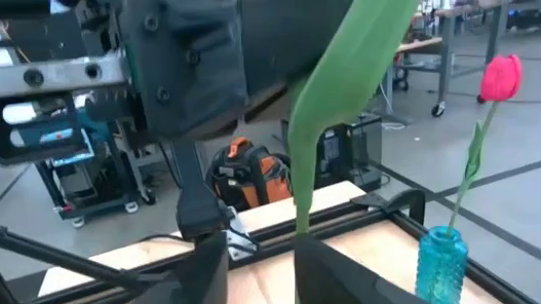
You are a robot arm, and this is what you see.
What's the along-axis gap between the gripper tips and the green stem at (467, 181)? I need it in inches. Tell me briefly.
10.5 in forward.
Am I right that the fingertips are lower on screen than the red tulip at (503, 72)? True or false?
True.
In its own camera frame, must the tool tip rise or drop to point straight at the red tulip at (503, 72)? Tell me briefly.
Up, as the camera sees it.
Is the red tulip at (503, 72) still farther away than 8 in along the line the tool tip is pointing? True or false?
true
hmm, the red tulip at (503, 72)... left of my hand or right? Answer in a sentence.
It's right for the red tulip at (503, 72).
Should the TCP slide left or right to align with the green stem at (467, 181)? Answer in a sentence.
The answer is right.
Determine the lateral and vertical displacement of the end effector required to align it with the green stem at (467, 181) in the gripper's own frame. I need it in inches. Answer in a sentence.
You'd move 10.4 in right and 2.9 in down.
